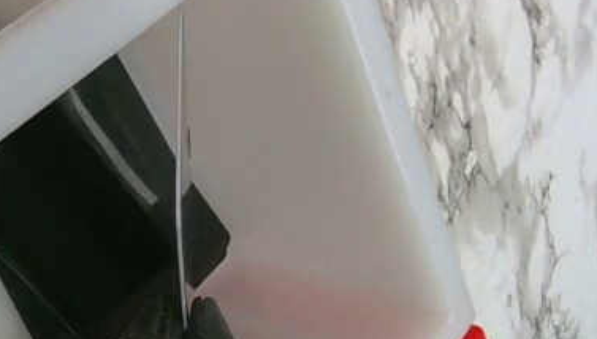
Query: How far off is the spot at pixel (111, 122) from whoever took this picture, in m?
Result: 0.182 m
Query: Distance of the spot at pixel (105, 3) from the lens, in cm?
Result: 9.3 cm
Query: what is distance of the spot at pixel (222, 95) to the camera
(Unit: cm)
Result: 16.7 cm
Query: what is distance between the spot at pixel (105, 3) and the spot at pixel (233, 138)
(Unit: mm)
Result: 84 mm
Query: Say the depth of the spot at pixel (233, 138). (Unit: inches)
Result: 6.9 in
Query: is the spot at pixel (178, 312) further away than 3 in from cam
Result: yes
